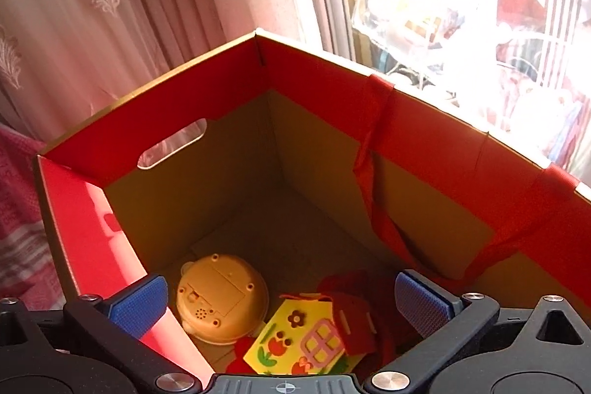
<question>Hey, how wide's the tan round plastic toy at (222, 296)? No need to be exact.</question>
<answer>I'd put it at 0.10 m.</answer>
